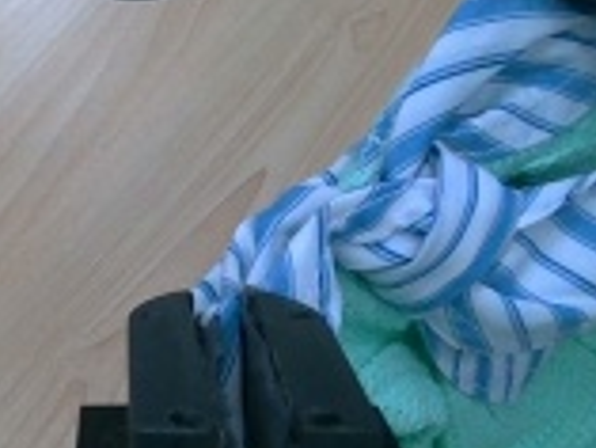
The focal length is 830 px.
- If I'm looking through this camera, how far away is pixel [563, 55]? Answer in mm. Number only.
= 125
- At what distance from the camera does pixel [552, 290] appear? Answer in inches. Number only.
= 5.0
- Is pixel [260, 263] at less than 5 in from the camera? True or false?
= True.
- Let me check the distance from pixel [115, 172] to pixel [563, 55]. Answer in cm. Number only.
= 19.5
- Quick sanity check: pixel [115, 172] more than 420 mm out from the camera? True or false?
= False.
